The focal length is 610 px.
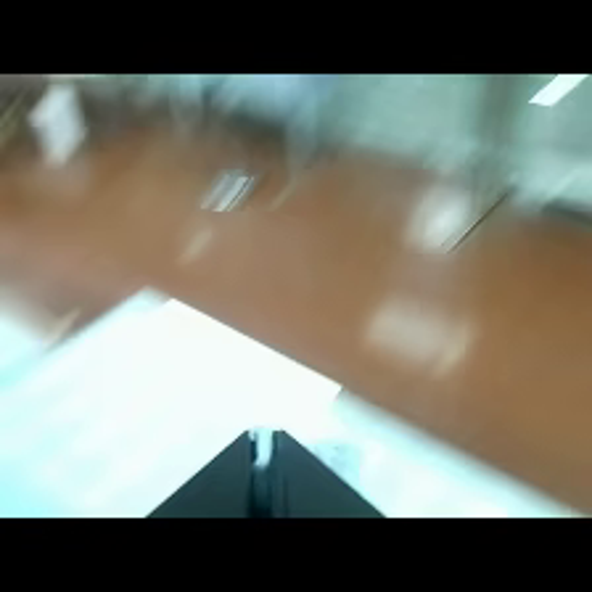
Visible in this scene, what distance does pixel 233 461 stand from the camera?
16.6cm

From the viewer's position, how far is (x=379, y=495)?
2.451ft

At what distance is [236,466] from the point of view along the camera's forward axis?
161 millimetres

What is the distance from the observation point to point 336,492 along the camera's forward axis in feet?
0.473

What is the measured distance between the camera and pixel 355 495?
144 mm

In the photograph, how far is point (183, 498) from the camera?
5.56 inches

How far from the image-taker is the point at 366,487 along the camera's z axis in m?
0.759

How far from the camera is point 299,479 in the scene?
15.2 cm

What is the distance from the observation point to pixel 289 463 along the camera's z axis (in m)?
0.164
